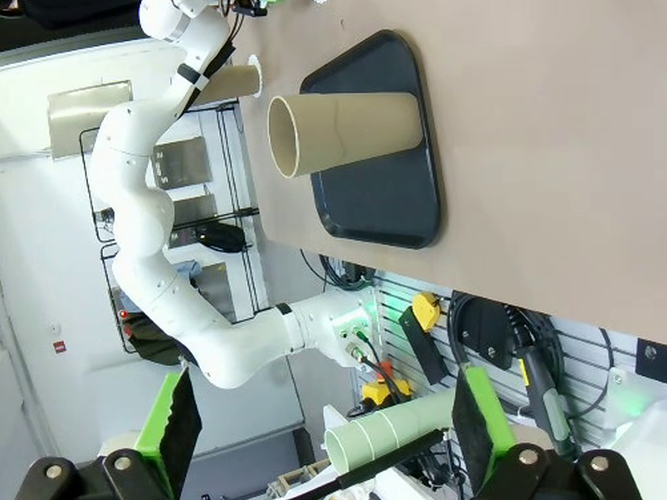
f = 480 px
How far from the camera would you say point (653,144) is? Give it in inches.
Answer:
About 11.2 inches.
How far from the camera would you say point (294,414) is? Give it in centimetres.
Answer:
It's roughly 470.4 centimetres from the lens.
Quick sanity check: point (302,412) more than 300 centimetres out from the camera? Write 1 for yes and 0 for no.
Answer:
1
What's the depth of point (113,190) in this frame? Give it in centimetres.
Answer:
It's roughly 79.1 centimetres from the lens.
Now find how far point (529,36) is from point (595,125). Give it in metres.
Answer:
It's about 0.097 metres.
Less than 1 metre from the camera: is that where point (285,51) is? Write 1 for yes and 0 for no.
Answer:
1
